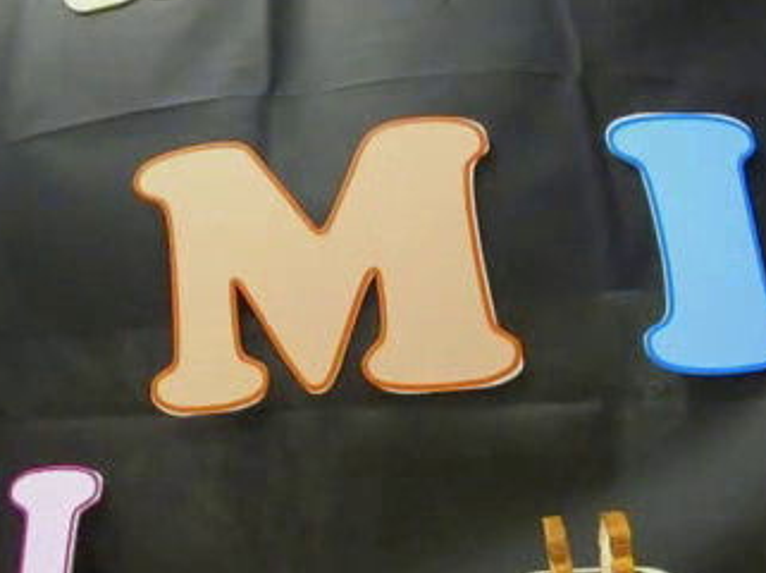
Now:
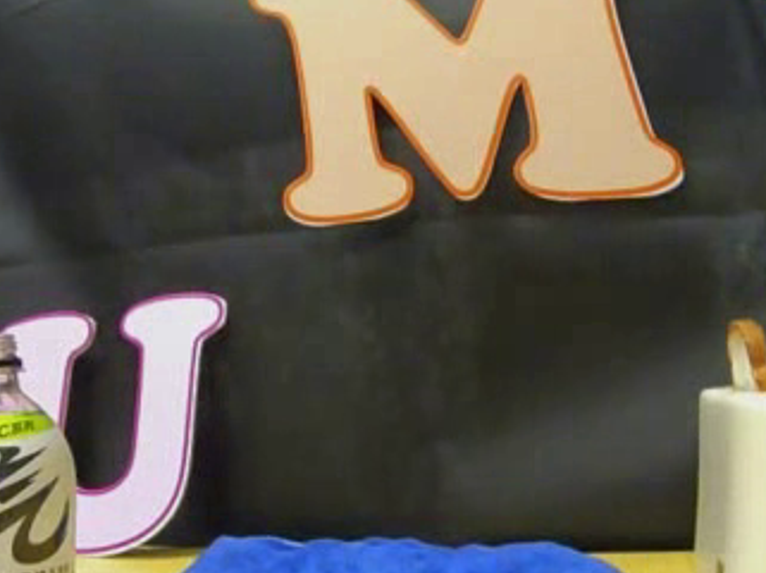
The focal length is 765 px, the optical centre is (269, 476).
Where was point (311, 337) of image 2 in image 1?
[176, 515]
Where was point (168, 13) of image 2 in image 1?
[65, 184]
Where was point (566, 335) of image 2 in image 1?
[405, 516]
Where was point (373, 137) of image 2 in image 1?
[235, 329]
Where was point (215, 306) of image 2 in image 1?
[92, 481]
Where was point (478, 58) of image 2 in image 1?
[337, 249]
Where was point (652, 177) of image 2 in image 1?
[492, 369]
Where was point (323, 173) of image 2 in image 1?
[188, 364]
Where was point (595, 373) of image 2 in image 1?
[431, 551]
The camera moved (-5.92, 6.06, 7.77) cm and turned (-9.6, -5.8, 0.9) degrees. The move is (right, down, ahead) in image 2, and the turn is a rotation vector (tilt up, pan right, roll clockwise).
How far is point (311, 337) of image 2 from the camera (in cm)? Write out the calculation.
Match in image 1: (176, 515)
Lens distortion: too large to triangulate
Depth by eye ≈ 72.3 cm
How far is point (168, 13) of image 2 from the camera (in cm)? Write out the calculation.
Match in image 1: (65, 184)
Lens distortion: too large to triangulate
Depth by eye ≈ 71.3 cm
